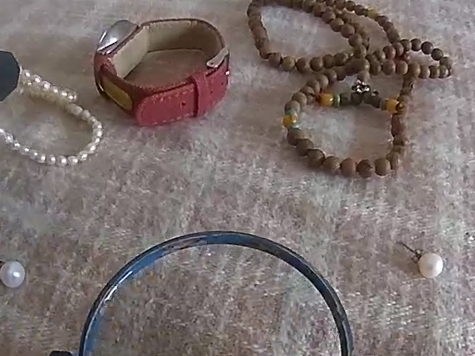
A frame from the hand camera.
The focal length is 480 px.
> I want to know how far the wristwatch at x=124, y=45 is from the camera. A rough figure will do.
20 centimetres
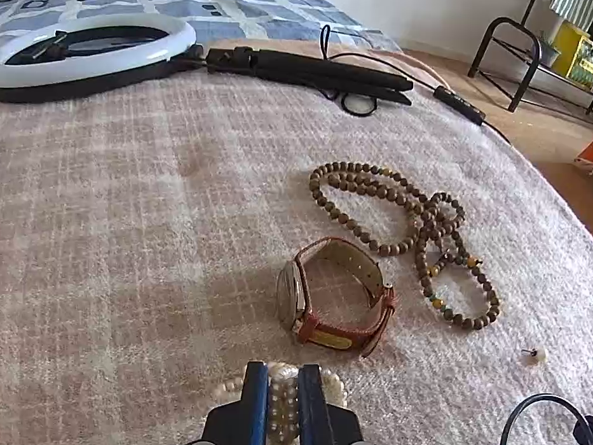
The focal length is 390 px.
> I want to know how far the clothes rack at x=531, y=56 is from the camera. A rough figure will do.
131 centimetres
